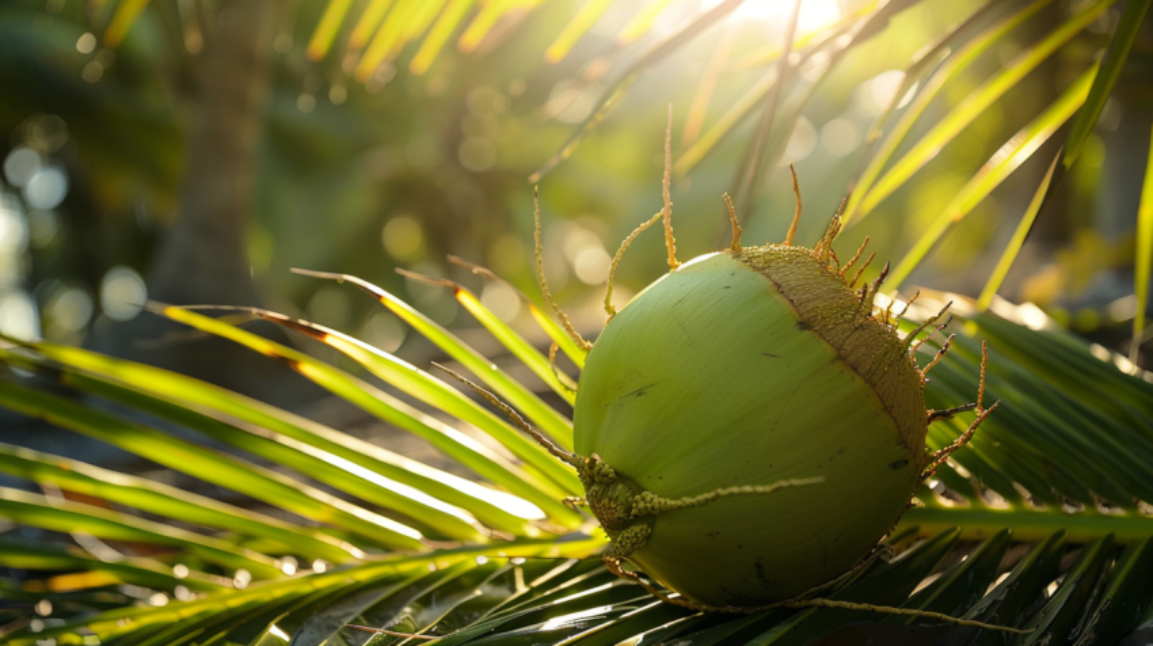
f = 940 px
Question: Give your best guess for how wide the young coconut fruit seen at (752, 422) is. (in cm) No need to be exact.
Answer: About 18 cm across.

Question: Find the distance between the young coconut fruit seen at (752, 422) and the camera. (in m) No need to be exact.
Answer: 0.41 m, roughly.

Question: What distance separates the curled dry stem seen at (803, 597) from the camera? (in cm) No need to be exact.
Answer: That's 47 cm.

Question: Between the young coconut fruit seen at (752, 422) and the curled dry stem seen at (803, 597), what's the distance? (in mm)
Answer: About 113 mm apart.

